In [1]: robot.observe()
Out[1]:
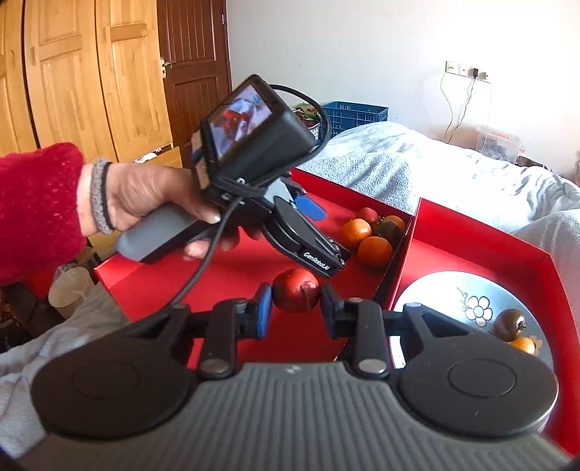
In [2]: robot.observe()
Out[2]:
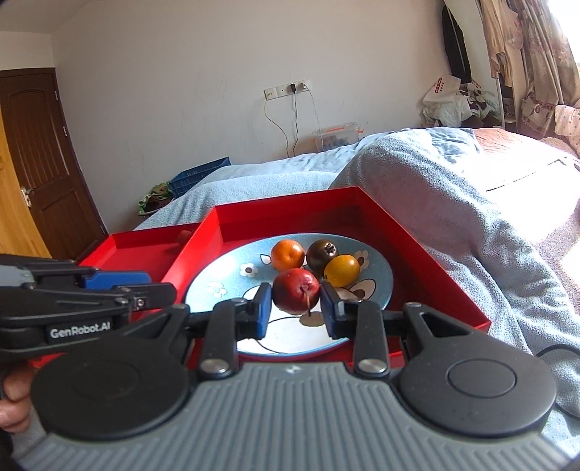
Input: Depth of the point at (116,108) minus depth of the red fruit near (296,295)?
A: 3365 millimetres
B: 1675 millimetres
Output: B
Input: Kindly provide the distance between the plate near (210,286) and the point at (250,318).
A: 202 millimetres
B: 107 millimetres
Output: A
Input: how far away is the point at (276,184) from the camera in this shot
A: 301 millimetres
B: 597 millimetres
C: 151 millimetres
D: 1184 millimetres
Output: B
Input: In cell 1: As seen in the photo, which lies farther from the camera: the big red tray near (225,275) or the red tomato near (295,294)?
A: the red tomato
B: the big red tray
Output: B
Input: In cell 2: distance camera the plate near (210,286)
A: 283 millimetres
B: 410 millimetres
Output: A
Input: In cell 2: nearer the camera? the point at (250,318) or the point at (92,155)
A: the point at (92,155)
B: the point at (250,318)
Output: B
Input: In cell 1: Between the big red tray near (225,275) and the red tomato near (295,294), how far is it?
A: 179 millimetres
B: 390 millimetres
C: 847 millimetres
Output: A
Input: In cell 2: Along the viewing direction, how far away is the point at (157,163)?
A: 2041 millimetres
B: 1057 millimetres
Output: A
